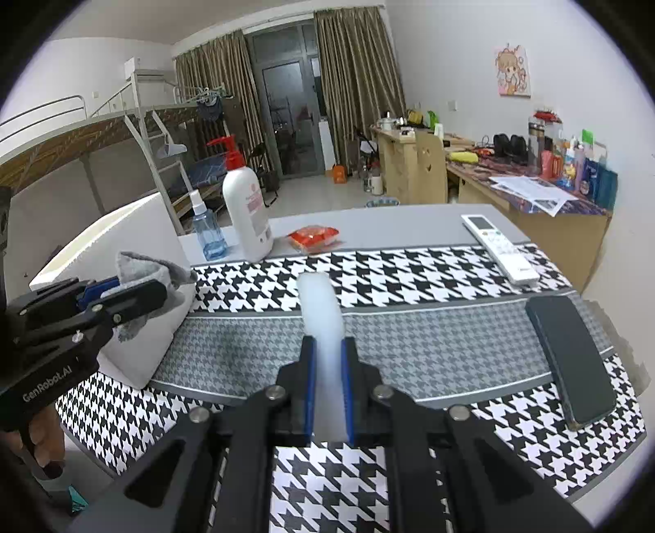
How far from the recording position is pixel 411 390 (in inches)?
7.35

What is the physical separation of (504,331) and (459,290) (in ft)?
0.255

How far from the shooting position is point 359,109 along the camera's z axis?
298.8 cm

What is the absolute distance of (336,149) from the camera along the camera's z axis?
10.949ft

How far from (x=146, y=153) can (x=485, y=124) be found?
2.400 metres

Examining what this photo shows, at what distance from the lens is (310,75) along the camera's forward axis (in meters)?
2.817

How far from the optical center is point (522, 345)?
0.191 metres

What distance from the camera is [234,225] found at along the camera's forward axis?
35.0 cm

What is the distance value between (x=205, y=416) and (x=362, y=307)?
0.739 feet

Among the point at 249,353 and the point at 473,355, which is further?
the point at 249,353

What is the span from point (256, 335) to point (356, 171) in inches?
133.78

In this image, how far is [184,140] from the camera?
10.089 feet

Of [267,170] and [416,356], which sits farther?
[267,170]

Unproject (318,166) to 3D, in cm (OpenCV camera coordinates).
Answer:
(-15.6, -177.2, 366.6)

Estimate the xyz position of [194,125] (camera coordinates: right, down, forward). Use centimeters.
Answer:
(-215.2, -247.2, 305.1)

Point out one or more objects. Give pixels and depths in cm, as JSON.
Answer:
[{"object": "white pump bottle", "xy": [246, 213], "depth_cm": 33.9}, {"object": "small blue spray bottle", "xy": [207, 234], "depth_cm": 39.7}, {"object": "white remote", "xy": [500, 246], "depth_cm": 29.5}, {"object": "white foam strip", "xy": [321, 312], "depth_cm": 13.8}, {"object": "red snack packet", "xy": [313, 238], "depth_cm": 37.2}, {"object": "black-and-white houndstooth cloth", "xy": [409, 279], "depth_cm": 30.2}]

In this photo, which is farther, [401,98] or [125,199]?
[401,98]

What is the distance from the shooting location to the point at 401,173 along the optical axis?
1.758 meters
